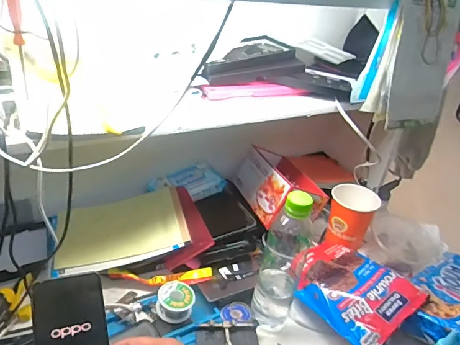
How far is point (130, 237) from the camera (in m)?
0.645
